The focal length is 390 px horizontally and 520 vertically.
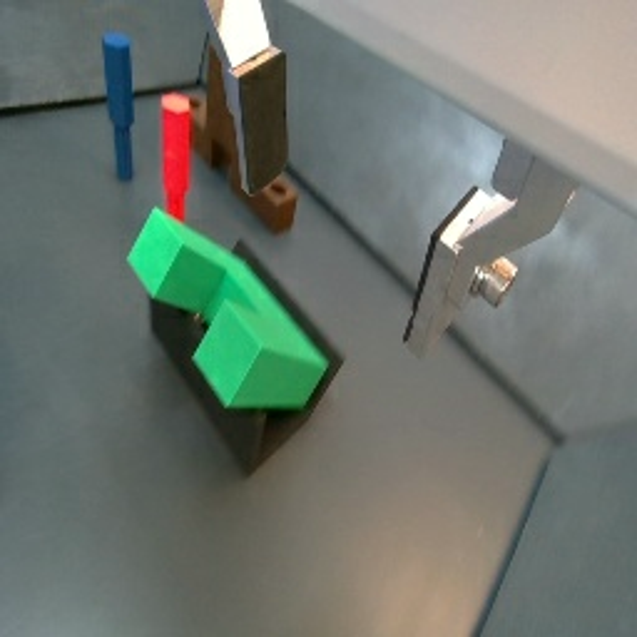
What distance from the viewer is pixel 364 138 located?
44.9 cm

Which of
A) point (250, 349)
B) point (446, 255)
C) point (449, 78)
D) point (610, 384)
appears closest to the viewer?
point (449, 78)

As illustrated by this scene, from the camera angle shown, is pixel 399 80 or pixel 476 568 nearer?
pixel 476 568

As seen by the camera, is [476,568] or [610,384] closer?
[476,568]

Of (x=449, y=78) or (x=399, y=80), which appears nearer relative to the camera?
(x=449, y=78)

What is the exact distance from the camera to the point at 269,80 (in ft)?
0.471

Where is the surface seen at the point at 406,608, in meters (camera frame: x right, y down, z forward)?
(0.058, 0.130, 0.234)

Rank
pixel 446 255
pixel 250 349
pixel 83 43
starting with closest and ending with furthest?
pixel 446 255 < pixel 250 349 < pixel 83 43

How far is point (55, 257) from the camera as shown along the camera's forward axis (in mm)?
315

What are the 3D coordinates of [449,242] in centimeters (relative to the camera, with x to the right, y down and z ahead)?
(3.6, -1.5, 10.1)

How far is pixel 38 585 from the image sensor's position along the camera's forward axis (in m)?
0.195

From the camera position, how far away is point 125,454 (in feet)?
0.796

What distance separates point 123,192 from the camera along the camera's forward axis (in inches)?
14.99

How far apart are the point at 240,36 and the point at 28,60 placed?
1.338 feet

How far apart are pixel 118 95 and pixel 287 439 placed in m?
0.273

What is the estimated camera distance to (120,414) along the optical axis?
25.6 cm

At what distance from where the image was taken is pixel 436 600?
0.241 meters

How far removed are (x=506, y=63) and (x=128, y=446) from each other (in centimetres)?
25.2

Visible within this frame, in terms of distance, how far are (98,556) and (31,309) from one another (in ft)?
0.507

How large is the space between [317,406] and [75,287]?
202 mm

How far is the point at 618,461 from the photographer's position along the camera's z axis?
0.292m

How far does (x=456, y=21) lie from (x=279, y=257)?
0.327m

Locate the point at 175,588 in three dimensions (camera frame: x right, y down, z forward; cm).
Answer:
(-7.4, 10.9, 21.0)
